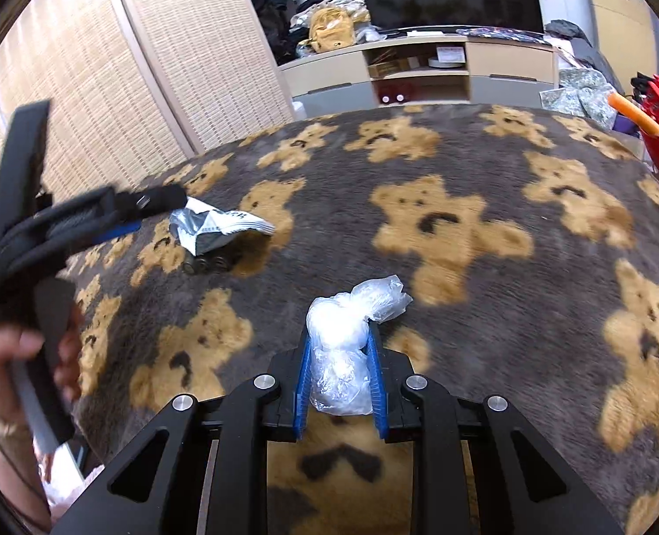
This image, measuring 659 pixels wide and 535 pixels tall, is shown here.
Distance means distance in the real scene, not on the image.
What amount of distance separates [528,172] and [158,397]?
354 millimetres

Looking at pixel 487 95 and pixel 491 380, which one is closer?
pixel 491 380

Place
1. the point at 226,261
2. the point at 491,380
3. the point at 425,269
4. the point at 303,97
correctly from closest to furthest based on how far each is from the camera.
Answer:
the point at 491,380 → the point at 425,269 → the point at 226,261 → the point at 303,97

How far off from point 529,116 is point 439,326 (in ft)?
1.139

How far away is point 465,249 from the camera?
0.156 m

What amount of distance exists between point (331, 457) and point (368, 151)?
0.281m

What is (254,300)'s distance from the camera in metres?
0.183

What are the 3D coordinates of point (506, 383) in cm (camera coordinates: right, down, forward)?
(8.3, 5.5, 9.9)

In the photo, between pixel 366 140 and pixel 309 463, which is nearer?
pixel 309 463

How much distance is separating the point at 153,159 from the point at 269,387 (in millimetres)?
817

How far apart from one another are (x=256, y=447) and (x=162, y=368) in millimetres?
164

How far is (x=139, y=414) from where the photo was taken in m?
0.144

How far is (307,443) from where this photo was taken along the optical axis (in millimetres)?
112

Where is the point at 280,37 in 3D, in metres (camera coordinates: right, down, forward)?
(-0.321, -1.434, 1.212)

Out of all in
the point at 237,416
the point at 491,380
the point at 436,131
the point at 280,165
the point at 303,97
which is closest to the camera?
the point at 237,416

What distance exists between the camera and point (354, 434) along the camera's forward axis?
0.358 ft

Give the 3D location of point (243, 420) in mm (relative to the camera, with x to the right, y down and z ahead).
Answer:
(-23, 40, 60)

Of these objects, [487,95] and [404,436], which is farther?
[487,95]

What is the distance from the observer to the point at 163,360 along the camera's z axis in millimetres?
172

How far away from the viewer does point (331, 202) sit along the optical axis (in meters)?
0.230

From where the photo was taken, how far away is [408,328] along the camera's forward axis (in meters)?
0.136

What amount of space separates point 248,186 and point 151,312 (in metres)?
0.182

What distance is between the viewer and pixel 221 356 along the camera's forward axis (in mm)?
160
